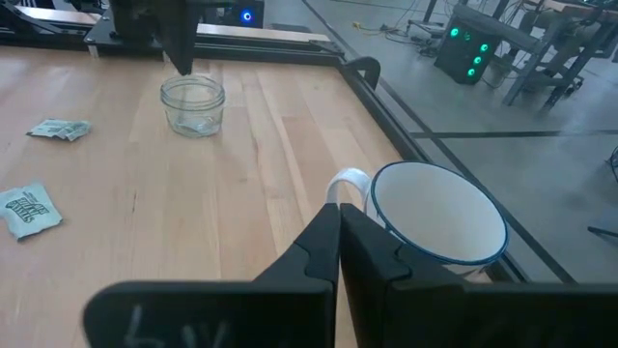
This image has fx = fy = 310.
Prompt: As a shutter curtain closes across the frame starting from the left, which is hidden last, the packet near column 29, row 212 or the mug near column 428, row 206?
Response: The mug

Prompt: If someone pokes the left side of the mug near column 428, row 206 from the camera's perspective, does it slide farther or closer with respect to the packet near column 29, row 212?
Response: Farther

